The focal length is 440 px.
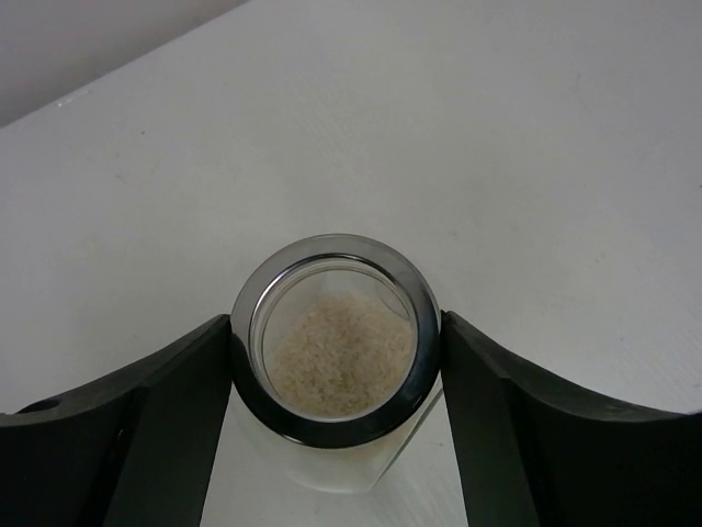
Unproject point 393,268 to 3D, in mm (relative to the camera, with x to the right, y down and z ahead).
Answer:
(13, 1, 140)

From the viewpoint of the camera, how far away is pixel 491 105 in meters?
0.281

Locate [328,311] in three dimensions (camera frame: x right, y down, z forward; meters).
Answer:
(-0.013, 0.023, 0.223)

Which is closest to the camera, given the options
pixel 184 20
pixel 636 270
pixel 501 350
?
pixel 501 350

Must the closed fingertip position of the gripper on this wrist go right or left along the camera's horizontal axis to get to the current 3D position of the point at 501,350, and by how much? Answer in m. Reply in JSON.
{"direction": "right", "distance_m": 0.041}

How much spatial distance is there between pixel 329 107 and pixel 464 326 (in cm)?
21.2

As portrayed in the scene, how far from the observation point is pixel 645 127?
0.266 metres

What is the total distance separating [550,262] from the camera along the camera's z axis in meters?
0.241

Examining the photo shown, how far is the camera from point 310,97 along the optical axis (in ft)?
0.969

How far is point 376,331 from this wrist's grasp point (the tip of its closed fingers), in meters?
0.073

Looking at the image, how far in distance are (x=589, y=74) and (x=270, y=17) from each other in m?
0.231

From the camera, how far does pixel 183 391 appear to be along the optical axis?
0.102 m

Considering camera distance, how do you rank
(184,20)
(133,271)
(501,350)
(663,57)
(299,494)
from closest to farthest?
(501,350) → (299,494) → (133,271) → (663,57) → (184,20)

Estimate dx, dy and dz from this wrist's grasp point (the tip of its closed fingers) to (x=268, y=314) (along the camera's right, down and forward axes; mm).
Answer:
(-23, -3, -6)

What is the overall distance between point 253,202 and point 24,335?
156mm

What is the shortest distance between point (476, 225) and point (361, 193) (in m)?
0.071

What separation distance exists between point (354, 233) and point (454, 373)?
14.2 cm

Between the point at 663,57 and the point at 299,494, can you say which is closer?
the point at 299,494

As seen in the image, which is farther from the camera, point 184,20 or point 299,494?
point 184,20

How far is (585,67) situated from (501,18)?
69mm

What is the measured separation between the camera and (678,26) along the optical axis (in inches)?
11.43

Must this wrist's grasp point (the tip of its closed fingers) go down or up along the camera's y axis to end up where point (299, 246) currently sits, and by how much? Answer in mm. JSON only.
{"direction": "up", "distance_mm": 26}

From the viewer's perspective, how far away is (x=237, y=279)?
25.4 centimetres

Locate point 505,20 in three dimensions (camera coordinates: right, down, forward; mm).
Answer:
(108, -175, 305)

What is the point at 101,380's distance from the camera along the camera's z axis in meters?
0.090

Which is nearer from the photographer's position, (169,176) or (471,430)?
(471,430)

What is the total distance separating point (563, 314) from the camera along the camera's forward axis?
9.11 inches
